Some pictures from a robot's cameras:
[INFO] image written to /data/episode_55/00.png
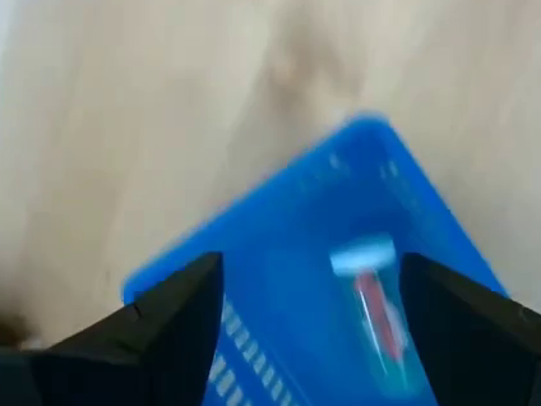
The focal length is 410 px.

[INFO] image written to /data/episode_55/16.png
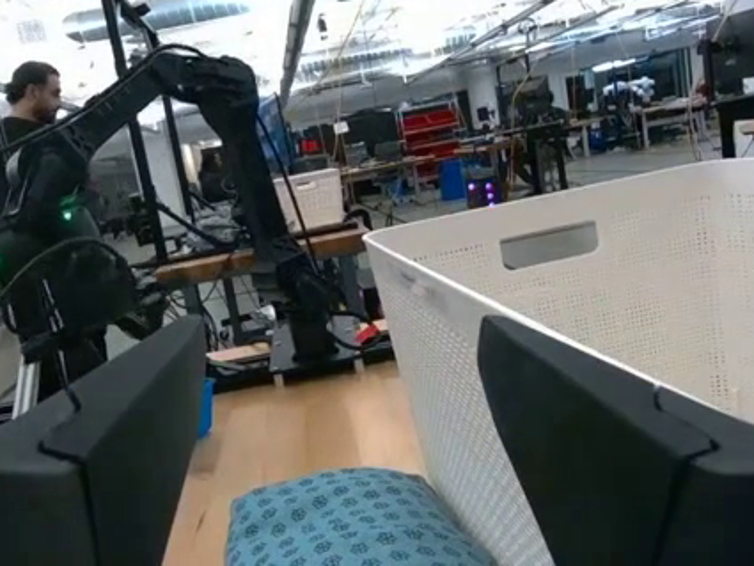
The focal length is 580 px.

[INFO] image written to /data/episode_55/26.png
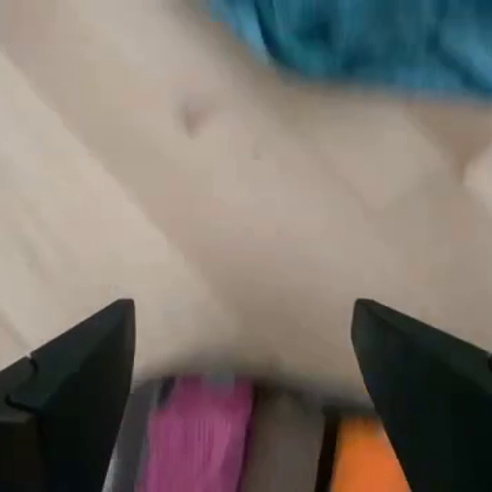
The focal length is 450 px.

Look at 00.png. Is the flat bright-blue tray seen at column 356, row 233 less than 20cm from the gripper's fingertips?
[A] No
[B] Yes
[B] Yes
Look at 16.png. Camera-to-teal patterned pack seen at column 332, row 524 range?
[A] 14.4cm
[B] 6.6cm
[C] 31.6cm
[C] 31.6cm
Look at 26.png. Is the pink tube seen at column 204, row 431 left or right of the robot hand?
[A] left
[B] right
[A] left
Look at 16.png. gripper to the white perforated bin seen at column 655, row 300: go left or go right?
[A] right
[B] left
[A] right
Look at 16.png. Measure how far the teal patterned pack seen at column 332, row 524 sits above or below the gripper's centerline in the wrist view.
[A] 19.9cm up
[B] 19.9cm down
[B] 19.9cm down
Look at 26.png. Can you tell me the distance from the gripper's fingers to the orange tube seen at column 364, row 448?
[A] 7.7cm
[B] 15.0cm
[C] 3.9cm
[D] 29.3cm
[B] 15.0cm
